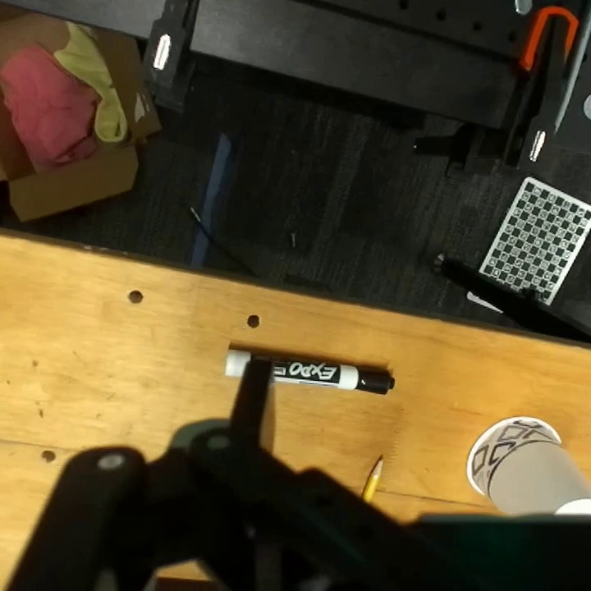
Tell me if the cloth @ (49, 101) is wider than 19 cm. no
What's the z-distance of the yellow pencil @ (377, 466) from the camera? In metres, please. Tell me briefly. The yellow pencil @ (377, 466) has a depth from the camera of 0.458 m.
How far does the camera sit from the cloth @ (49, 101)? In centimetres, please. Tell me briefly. Along the camera's viewing axis, the cloth @ (49, 101) is 104.6 cm out.
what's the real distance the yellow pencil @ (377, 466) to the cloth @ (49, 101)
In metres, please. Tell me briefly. The direct distance between the yellow pencil @ (377, 466) and the cloth @ (49, 101) works out to 0.914 m.
